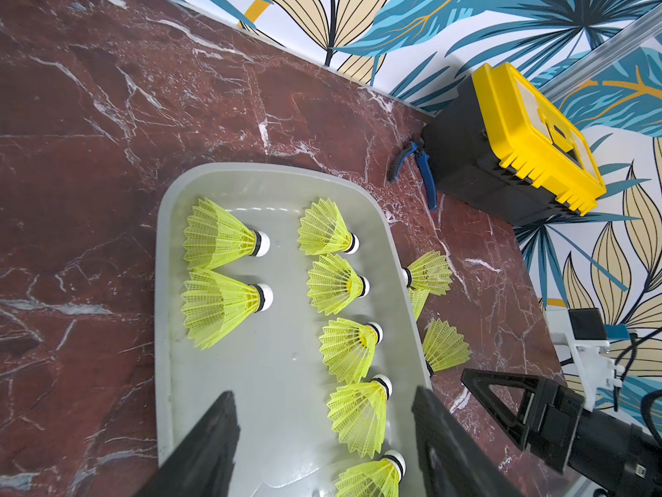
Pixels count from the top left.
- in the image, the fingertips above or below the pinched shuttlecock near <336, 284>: below
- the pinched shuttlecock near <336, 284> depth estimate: 336 mm
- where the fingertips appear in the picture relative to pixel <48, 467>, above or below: above
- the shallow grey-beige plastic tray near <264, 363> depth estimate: 288 mm
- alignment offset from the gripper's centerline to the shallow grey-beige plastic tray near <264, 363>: 61 mm to the left and 147 mm down
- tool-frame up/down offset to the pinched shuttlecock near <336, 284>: 109 mm down
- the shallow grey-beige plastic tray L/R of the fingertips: left
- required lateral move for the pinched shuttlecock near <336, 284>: right
